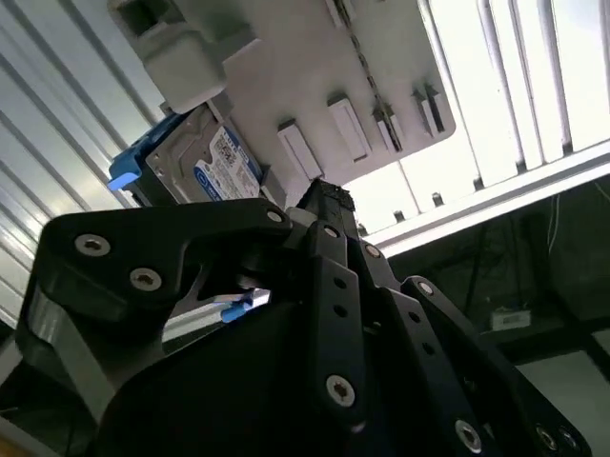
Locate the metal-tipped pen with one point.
I can't spot any metal-tipped pen.
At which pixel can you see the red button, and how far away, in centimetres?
This image doesn't seem to have a red button in it.
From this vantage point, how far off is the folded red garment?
I can't answer that: there isn't a folded red garment in the photo.
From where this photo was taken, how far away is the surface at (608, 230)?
About 133.5 centimetres
